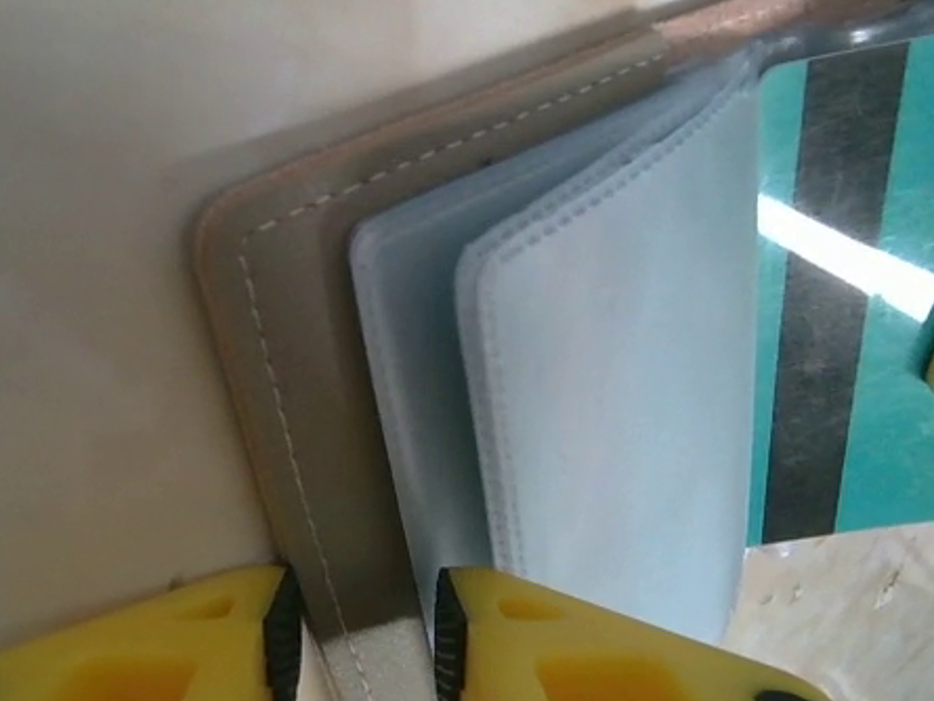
jaw tip to the grey bifold card holder at 481,307 distance: 3.8 cm.
jaw tip to the teal credit card at 905,150 distance: 9.1 cm.
